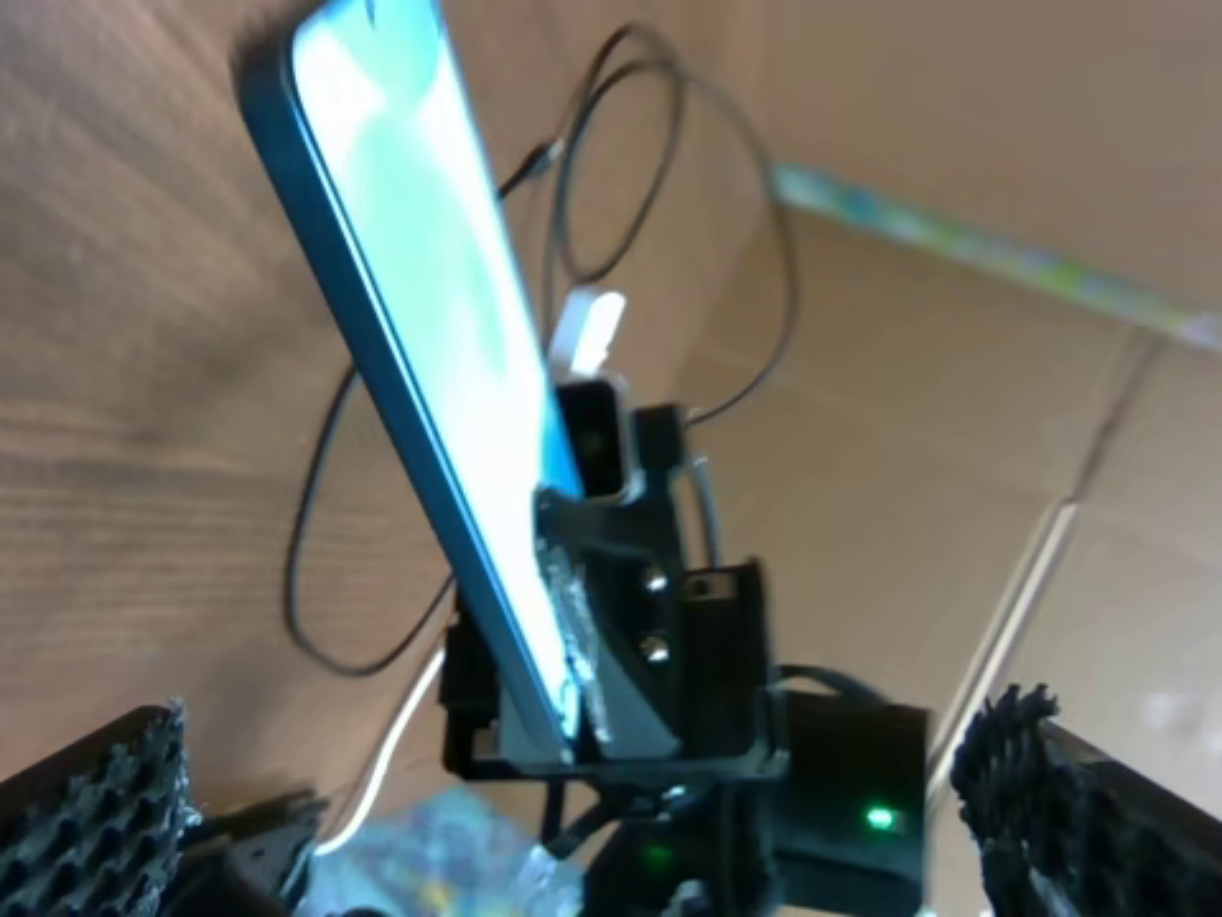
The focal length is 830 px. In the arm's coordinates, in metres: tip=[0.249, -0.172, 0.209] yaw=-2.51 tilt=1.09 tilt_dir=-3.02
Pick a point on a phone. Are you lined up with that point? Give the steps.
Phone: at (355, 105)
Spot straight below the gripper: left of the picture
Error right in the picture ≈ 0.054 m
Error up in the picture ≈ 0.035 m
Picture right, in the arm's axes = (cos(yaw), sin(yaw)) = (cos(-2.51), sin(-2.51)) = (-0.807, -0.590)
Picture up, in the arm's axes = (-sin(yaw), cos(yaw)) = (0.590, -0.807)
Move = error right · picture right + error up · picture up = 0.054 · (-0.807, -0.590) + 0.035 · (0.590, -0.807) = (-0.023, -0.060) m
Goal = tip + move = (0.249, -0.172) + (-0.023, -0.060) = (0.226, -0.232) m
Distance to move = √((-0.023)² + (-0.060)²) = 0.064 m
Lined up (within 0.02 m)? 0.064 ≥ 0.02, so no
